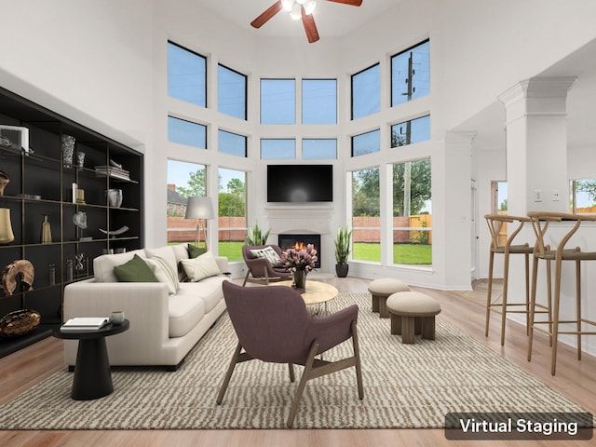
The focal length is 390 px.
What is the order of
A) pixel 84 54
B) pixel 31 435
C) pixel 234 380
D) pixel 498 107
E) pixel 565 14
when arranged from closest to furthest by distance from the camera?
pixel 31 435 < pixel 234 380 < pixel 565 14 < pixel 84 54 < pixel 498 107

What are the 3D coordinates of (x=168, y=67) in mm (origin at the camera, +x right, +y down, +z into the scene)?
(-2293, -2754, 6801)

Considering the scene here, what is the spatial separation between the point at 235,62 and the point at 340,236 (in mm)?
4203

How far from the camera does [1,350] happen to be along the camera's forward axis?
10.6ft

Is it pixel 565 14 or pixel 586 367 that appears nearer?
pixel 586 367

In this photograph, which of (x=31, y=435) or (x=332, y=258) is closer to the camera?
(x=31, y=435)

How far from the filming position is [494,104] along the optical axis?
495cm

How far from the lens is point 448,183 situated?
21.2 ft

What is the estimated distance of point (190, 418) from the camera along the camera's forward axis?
7.20 ft

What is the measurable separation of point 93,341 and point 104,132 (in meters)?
3.40

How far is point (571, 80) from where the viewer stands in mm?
4016

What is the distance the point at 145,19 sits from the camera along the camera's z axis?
598 cm

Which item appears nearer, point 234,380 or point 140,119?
point 234,380

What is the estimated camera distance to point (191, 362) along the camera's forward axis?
312 cm

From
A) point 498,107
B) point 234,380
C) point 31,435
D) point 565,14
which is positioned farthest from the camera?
point 498,107

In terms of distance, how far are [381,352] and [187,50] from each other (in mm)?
6477

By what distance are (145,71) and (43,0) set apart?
2477 mm

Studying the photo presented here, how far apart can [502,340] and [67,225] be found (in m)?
5.00

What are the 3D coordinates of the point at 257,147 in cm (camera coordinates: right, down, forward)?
(-89, -167, 848)

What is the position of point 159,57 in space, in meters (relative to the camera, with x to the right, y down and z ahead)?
(-2.32, -2.79, 6.47)

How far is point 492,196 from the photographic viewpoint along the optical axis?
8.14m

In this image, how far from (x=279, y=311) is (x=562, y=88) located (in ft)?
13.1

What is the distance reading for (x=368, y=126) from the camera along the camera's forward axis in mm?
7891
